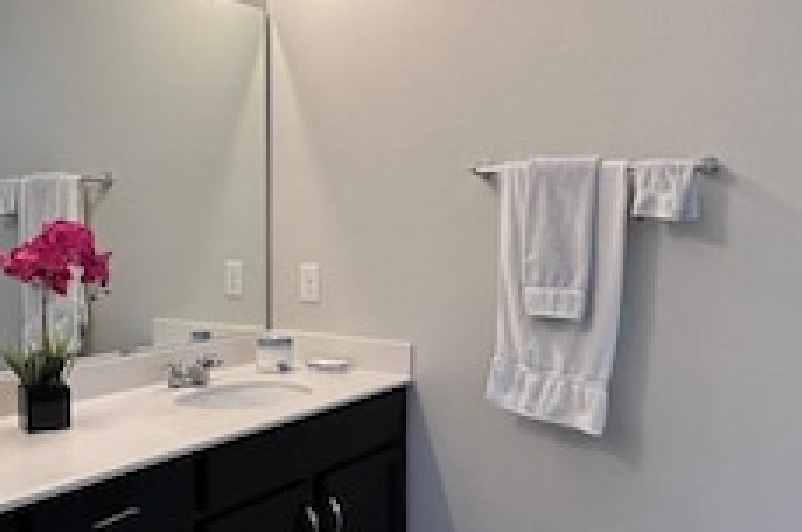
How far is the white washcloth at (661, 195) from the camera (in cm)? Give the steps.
Opposite edges: (630, 191), (699, 191)
Physical size ≈ 16.5 cm
Size in the image = 699 − 630 = 69 px
Focal length ≈ 920 px
Distance = focal length × physical size / size in the image = 920 × 16.5 / 69 = 220.0 cm
